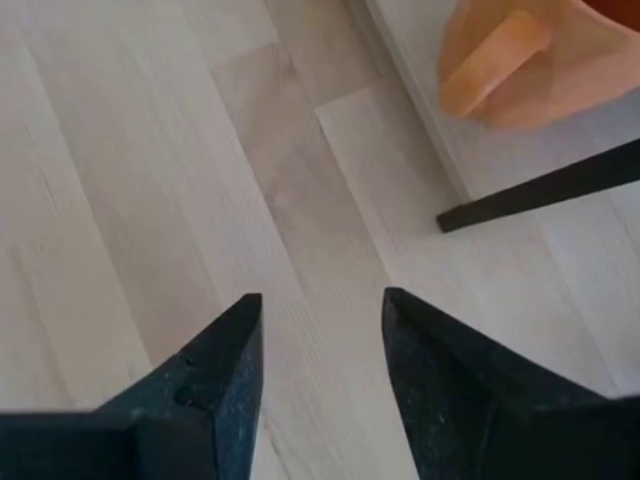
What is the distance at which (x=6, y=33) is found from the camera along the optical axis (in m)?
0.257

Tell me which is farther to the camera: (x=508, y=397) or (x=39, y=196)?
(x=39, y=196)

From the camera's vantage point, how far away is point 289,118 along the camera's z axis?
0.272 m

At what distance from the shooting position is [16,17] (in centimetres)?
25.9

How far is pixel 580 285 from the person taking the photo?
28.1 cm

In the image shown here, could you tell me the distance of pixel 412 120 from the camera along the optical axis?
281mm

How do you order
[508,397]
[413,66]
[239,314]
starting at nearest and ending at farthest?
[508,397], [239,314], [413,66]

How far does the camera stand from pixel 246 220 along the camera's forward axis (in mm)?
261

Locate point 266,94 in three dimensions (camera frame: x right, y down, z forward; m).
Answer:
(-0.032, -0.086, 0.272)

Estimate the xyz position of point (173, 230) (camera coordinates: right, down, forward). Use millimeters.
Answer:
(-83, -5, 256)

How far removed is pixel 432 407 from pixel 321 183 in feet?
0.652

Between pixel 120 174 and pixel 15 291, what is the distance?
0.086 metres

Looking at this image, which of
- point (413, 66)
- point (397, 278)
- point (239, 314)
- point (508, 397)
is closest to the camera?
point (508, 397)

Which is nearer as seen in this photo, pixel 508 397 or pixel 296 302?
pixel 508 397

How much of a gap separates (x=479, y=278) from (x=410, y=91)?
11.2 centimetres

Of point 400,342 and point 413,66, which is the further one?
point 413,66

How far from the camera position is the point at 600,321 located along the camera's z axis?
0.917ft

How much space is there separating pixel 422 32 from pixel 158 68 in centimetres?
14.9

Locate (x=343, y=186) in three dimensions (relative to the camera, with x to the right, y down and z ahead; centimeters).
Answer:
(1.2, -3.1, 27.1)

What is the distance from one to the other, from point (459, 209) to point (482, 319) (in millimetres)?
68

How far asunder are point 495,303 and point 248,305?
0.698 feet

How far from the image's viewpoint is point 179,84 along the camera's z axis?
0.875ft

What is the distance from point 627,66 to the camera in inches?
5.81
